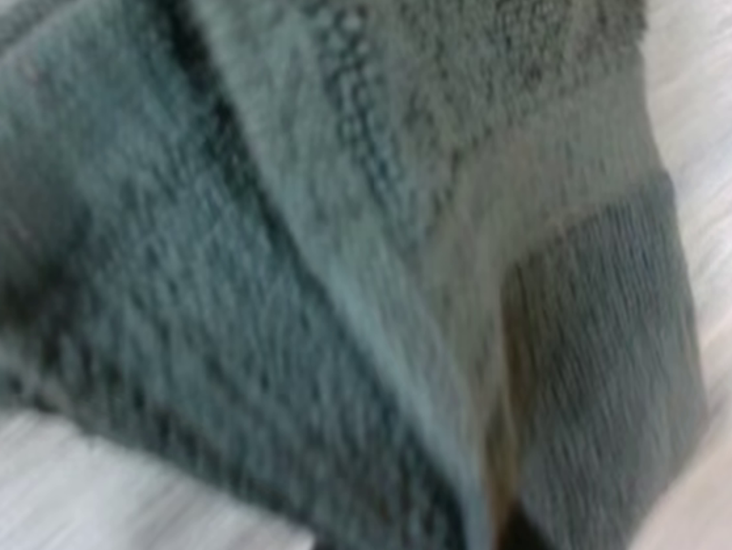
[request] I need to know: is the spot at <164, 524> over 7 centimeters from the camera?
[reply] yes
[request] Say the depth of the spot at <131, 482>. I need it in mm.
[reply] 156 millimeters
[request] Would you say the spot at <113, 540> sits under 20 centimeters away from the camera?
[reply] yes
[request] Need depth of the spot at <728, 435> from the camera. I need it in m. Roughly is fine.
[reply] 0.22 meters
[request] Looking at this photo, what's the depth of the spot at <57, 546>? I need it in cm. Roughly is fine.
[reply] 16 centimeters
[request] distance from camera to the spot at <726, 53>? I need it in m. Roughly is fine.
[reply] 0.20 meters
